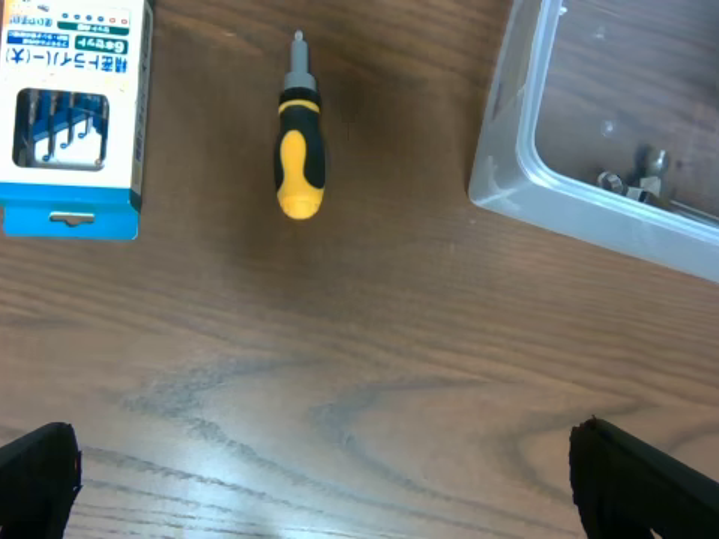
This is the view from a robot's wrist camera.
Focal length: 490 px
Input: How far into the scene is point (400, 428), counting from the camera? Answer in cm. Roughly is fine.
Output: 30 centimetres.
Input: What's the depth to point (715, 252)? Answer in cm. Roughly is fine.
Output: 25 centimetres.
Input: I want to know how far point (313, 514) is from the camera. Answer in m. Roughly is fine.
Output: 0.28 metres.
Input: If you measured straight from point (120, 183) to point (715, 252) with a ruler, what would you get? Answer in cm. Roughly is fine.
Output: 31 centimetres.
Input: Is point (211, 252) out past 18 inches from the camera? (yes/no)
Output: No.
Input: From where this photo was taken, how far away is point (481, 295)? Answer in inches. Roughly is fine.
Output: 12 inches.
